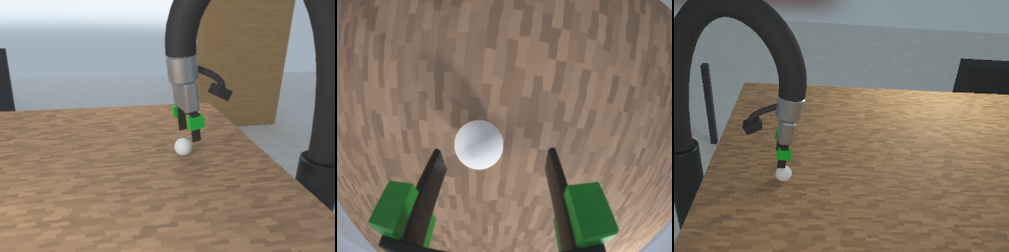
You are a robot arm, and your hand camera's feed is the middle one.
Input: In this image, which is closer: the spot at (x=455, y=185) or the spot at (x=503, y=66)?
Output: That would be the spot at (x=503, y=66).
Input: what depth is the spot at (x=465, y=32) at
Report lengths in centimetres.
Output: I'd say 11.6 centimeters.
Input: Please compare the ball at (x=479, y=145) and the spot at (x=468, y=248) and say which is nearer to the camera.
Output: The ball at (x=479, y=145) is nearer.
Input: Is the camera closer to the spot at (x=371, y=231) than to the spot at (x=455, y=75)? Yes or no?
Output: no
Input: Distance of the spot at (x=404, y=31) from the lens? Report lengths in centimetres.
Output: The spot at (x=404, y=31) sits about 11.3 centimeters away.
